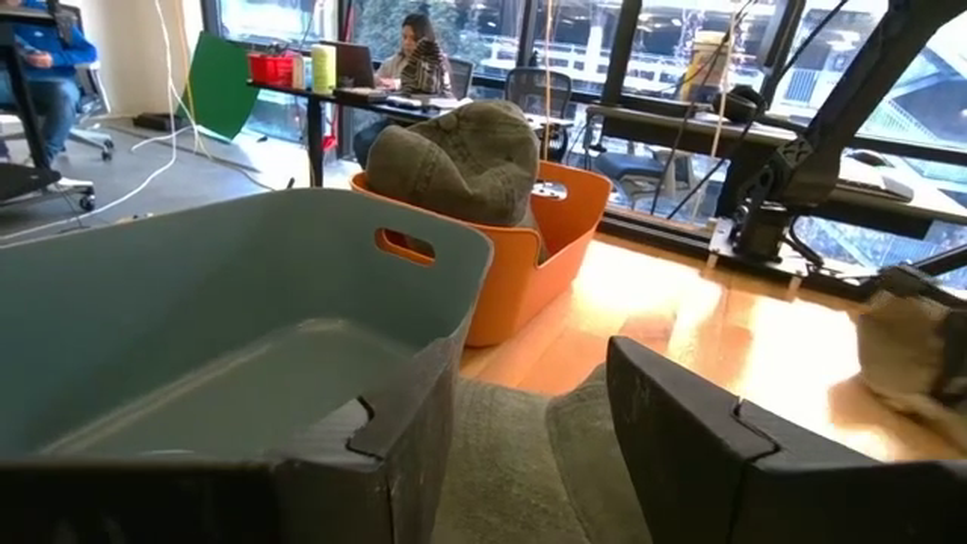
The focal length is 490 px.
From the jaws, how far left or right is the hat near 451,165?
4.4 cm left
Distance, please: fingertips to the orange bin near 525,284.
31.0 cm
How far forward must the end effector still travel before its fingertips draw level with the hat near 451,165?
34.6 cm
